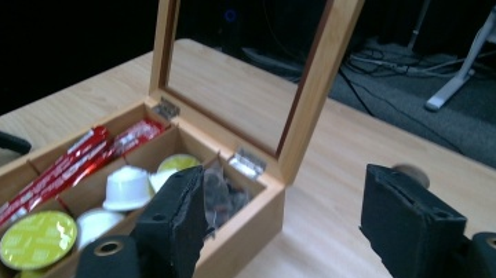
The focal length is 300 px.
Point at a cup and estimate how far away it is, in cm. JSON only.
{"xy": [128, 196], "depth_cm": 28.5}
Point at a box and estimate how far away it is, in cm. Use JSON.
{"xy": [241, 125], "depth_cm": 31.4}
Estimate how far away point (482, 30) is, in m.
1.494
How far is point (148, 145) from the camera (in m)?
0.322
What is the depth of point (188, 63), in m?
0.391
